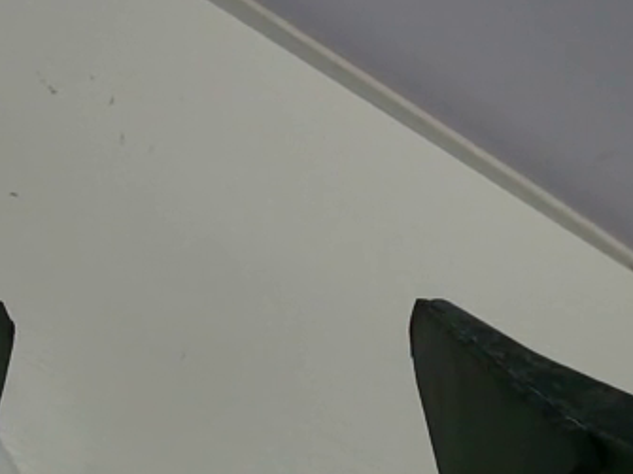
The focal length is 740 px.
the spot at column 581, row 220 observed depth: 24 inches
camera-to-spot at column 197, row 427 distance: 16 inches
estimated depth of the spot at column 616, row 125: 21 inches
